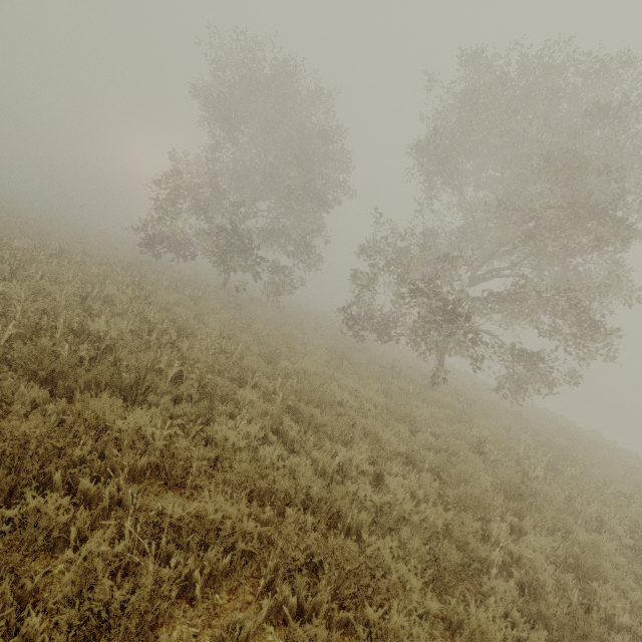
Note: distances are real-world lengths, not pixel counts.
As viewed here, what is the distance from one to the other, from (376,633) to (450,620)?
42.0 inches

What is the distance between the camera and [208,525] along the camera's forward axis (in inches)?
116

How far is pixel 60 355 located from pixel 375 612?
4.91 metres

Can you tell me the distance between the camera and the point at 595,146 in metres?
12.6

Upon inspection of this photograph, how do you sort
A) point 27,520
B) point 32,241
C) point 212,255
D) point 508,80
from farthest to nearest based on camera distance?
1. point 212,255
2. point 32,241
3. point 508,80
4. point 27,520

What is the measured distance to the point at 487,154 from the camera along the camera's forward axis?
1430 cm

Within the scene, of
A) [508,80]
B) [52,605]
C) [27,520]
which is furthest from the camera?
[508,80]

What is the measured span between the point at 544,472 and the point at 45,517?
8.78 meters

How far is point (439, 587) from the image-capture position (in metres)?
3.70

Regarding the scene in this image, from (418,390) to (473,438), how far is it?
357cm

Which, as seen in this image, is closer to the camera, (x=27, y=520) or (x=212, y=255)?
(x=27, y=520)

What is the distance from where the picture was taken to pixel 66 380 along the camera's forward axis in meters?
4.80

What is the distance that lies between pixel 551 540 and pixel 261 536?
4446mm

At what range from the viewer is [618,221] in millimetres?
8578

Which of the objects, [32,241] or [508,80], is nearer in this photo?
[508,80]

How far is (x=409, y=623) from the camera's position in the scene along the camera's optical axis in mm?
2844

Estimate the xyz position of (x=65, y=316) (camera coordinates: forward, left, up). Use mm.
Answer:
(5816, 4626, 82)

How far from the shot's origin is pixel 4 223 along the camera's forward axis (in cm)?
1401

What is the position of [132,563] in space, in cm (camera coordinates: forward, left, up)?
(279, 164, -211)

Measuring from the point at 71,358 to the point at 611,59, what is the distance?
16656 mm

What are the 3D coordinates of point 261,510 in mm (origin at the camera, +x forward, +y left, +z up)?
(3672, 683, -2163)

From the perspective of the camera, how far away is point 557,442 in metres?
11.9

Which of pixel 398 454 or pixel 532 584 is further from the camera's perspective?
pixel 398 454
